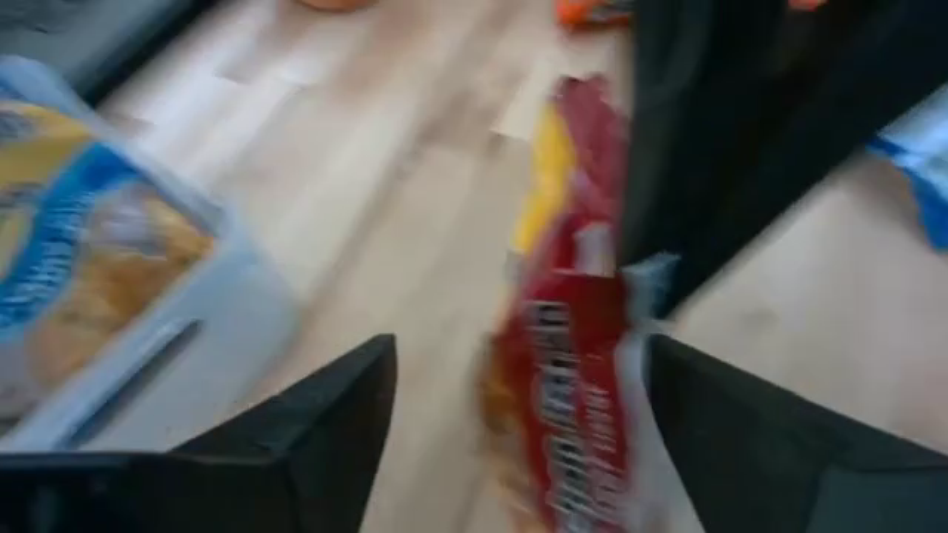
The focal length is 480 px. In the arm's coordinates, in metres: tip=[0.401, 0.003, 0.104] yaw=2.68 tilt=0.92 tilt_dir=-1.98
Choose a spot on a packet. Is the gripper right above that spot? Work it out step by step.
Packet: at (99, 243)
Where the gripper would land: (519, 452)
Error right in the image ≈ -0.172 m
Error up in the image ≈ 0.073 m
Image right, in the arm's axes = (cos(yaw), sin(yaw)) = (cos(2.68), sin(2.68)) = (-0.895, 0.445)
Image up, in the arm's axes = (-sin(yaw), cos(yaw)) = (-0.445, -0.895)
Move = error right · image right + error up · image up = -0.172 · (-0.895, 0.445) + 0.073 · (-0.445, -0.895) = (0.121, -0.142) m
Goal = tip + move = (0.401, 0.003) + (0.121, -0.142) = (0.522, -0.139) m
Distance to move = √(0.121² + (-0.142)²) = 0.187 m
Lined up (within 0.02 m)? 0.187 ≥ 0.02, so no
